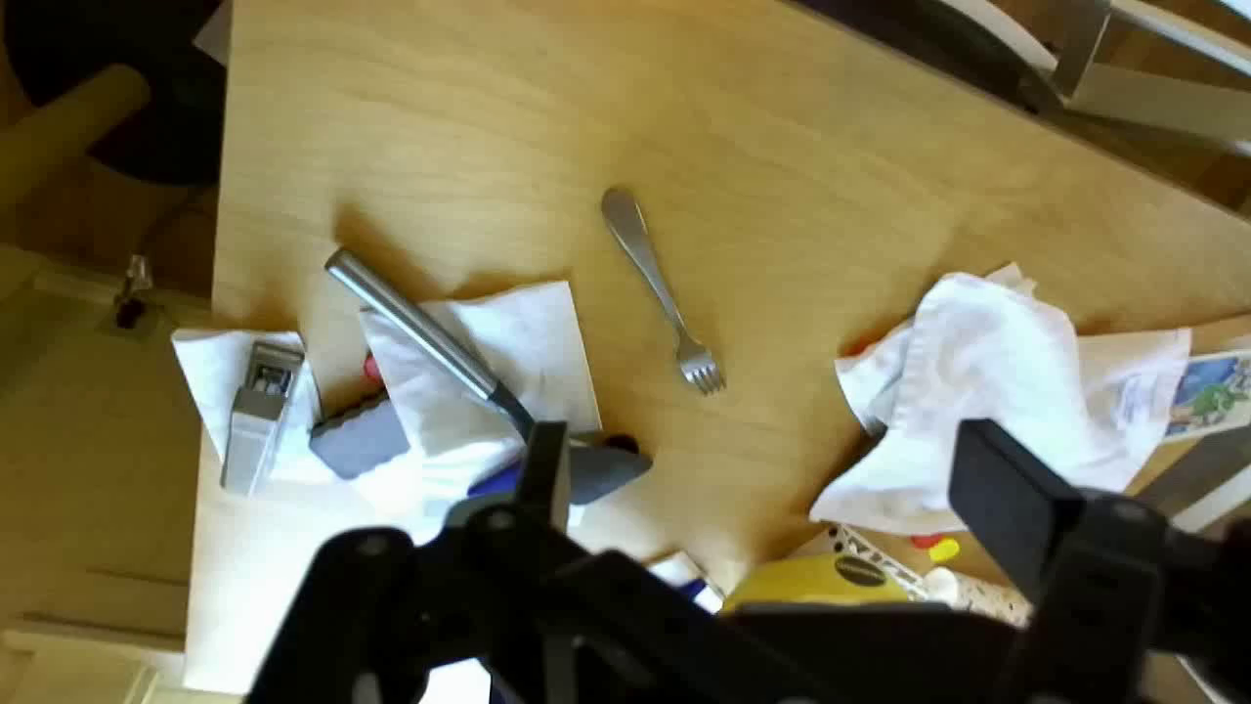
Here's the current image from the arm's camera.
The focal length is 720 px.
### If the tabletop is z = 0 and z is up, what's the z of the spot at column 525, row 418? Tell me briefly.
Its height is 0.9 in.

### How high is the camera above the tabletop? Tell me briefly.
It's 18.6 in up.

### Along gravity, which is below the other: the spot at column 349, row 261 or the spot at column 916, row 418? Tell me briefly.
It's the spot at column 349, row 261.

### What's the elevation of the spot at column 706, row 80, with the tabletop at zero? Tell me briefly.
Its height is 0.0 in.

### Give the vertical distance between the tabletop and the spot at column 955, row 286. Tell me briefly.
It's 0.7 in up.

